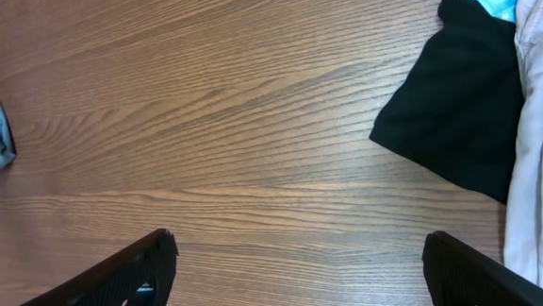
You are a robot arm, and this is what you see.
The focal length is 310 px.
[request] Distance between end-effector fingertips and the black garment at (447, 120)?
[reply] Approx. 223 mm.
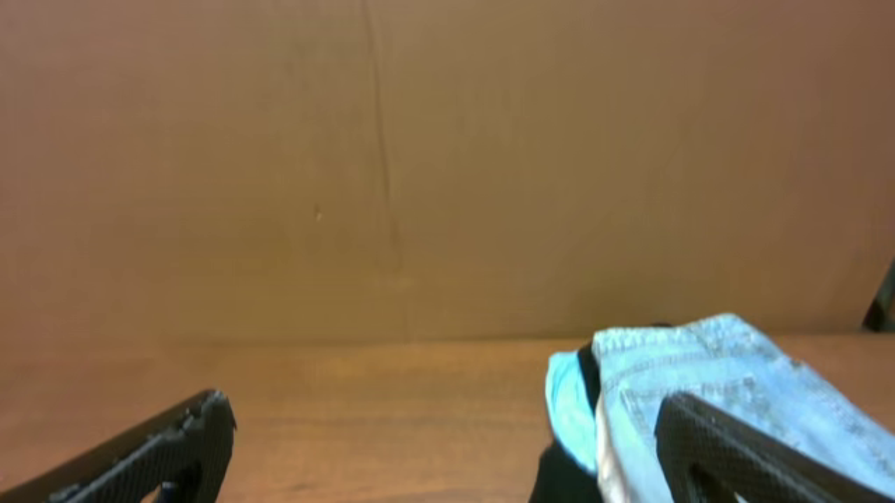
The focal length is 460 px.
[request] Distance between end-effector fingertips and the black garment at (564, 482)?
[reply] Approx. 413 mm.
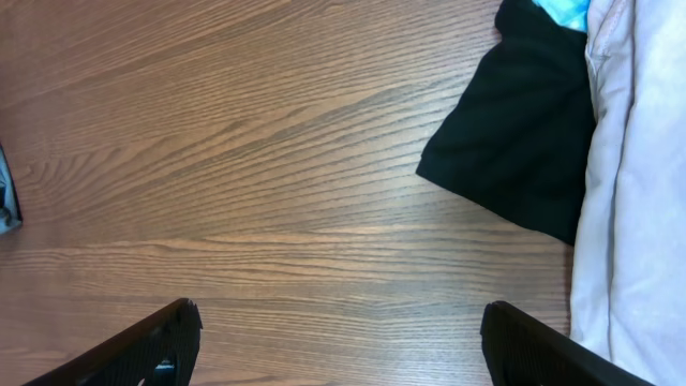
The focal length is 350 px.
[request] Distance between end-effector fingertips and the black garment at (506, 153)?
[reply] Approx. 220 mm.
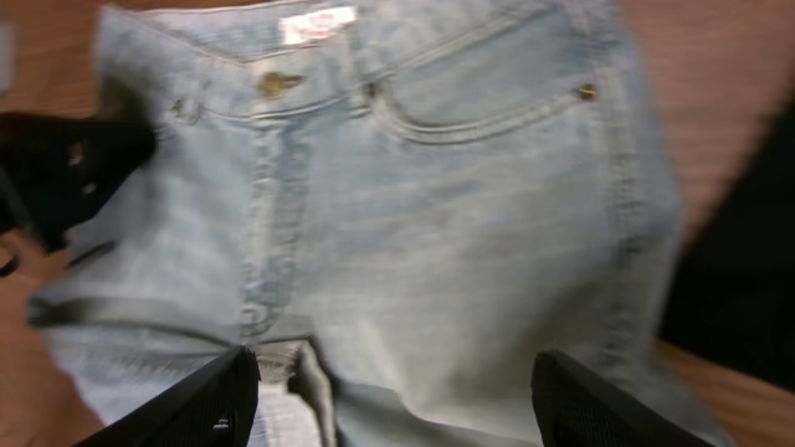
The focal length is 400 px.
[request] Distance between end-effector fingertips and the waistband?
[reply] Approx. 283 mm.
